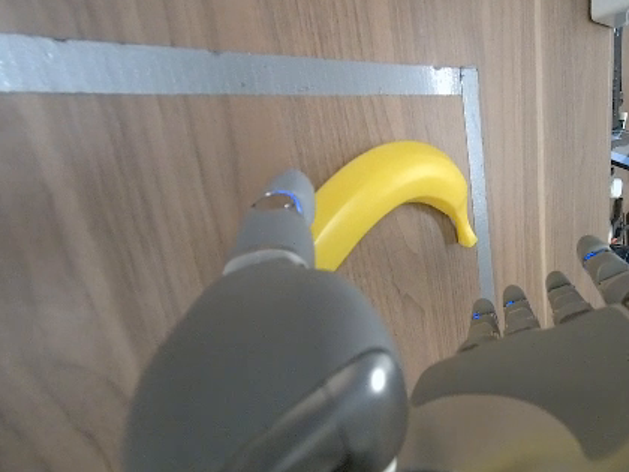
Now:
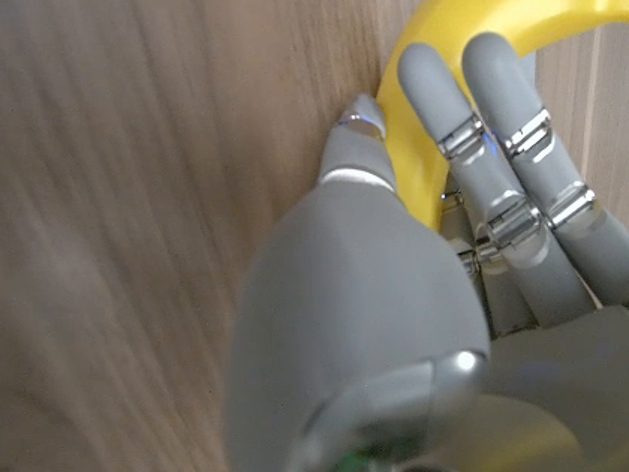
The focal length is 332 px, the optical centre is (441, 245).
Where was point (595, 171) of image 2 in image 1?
[555, 224]
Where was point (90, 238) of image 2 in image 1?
[157, 281]
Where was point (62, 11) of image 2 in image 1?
[158, 152]
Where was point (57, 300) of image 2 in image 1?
[134, 320]
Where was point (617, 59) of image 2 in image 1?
[563, 132]
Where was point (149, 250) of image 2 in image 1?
[191, 289]
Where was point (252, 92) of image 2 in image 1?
[262, 185]
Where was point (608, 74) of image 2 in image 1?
[556, 144]
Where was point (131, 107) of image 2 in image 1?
[189, 200]
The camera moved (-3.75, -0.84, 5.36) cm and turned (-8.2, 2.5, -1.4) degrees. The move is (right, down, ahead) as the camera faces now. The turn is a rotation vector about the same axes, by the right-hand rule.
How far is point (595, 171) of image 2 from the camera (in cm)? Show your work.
Match in image 1: (555, 224)
Lens distortion: small
Without the rotation = (555, 224) rotated by (8.2, -2.5, 1.4) degrees = (542, 179)
Parallax in x = 542 − 595 = -53 px
Pixels from centre = 542 − 441 = 101 px
Depth = (focal length × move right − pixels from centre × move ahead) / parallax = (332 × (-3.75) − 101 × 5.36) / (-53) = (-1245 − 541.36) / (-53) = -1786.36 / (-53) = 33.7 cm
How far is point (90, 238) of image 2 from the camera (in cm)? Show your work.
Match in image 1: (157, 281)
Lens distortion: small
Without the rotation = (157, 281) rotated by (8.2, -2.5, 1.4) degrees = (132, 226)
Parallax in x = 132 − 90 = 42 px
Pixels from centre = 132 − 441 = -309 px
Depth = (focal length × move right − pixels from centre × move ahead) / parallax = (332 × (-3.75) − (-309) × 5.36) / 42 = (-1245 − (-1656.24)) / 42 = 411.24 / 42 = 9.8 cm
